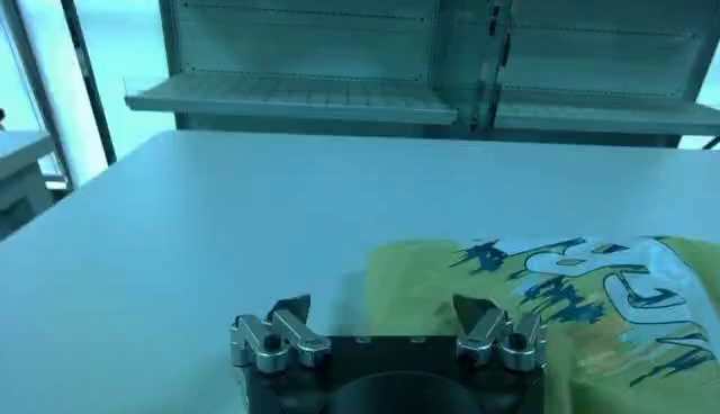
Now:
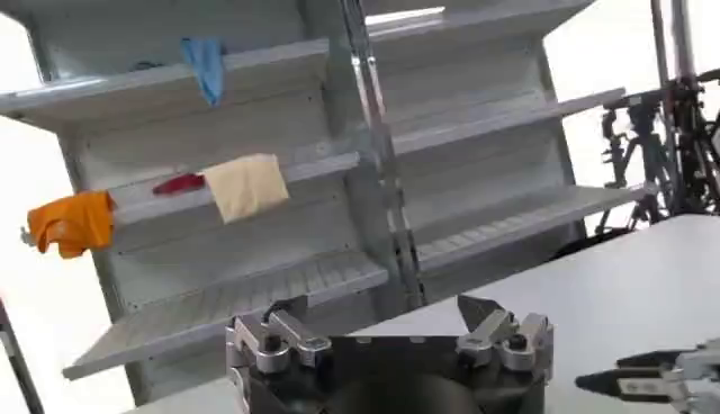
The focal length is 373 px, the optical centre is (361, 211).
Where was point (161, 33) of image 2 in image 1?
out of view
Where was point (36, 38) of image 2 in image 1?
out of view
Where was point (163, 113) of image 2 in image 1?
out of view
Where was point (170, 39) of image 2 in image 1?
out of view
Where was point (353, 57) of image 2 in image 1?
out of view
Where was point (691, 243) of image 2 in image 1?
out of view
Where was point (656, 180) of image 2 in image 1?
out of view
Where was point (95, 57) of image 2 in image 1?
out of view
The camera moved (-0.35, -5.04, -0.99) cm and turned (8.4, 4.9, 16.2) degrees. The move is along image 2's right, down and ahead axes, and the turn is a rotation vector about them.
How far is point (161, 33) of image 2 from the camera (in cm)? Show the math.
In image 1: out of view, so can't triangulate
Depth by eye ≈ 134.0 cm
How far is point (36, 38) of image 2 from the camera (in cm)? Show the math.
In image 1: out of view, so can't triangulate
Depth by eye ≈ 126.0 cm
